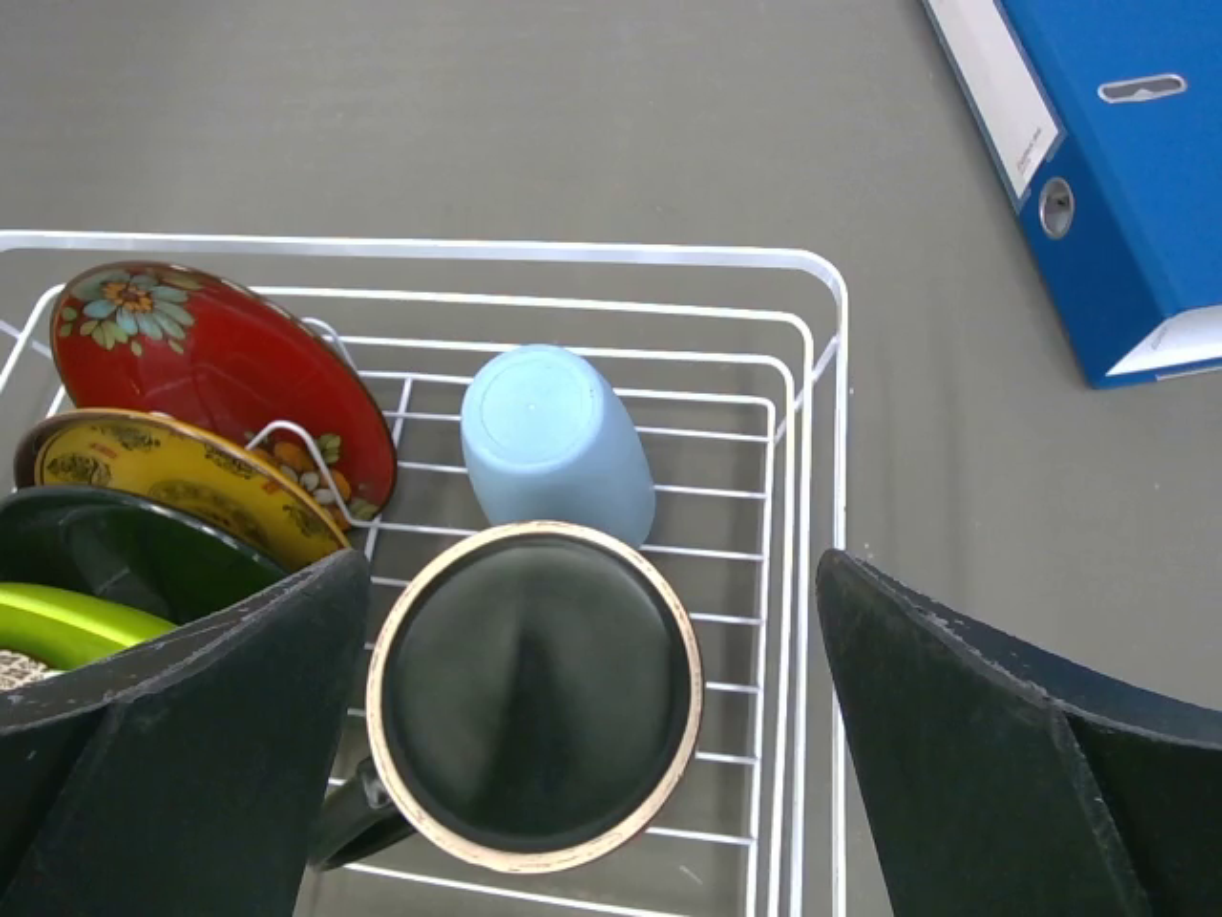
the dark mug at (531, 696) distance from viewpoint:
0.212 m
object width the dark mug at (531, 696):
0.094 m
the light blue cup at (554, 444) z-depth:
0.248 m
